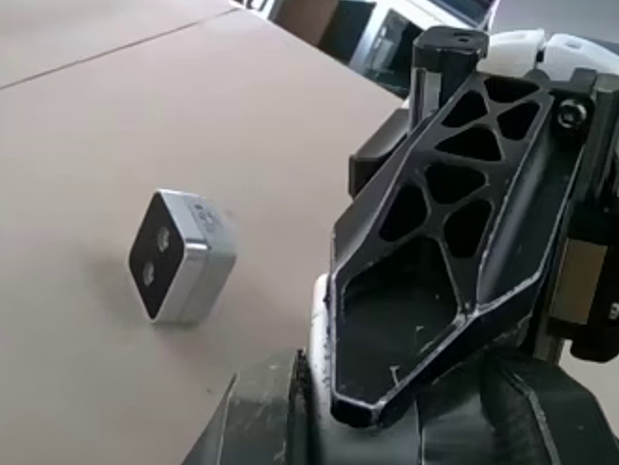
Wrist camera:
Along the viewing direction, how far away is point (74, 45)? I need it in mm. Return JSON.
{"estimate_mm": 436}
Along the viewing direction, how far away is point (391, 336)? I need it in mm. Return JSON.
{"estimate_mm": 80}
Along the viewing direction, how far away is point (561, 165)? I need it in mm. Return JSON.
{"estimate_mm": 110}
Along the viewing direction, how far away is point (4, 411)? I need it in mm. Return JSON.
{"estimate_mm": 212}
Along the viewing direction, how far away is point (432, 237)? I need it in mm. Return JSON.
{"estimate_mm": 87}
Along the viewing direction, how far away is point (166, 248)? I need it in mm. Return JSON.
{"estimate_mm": 267}
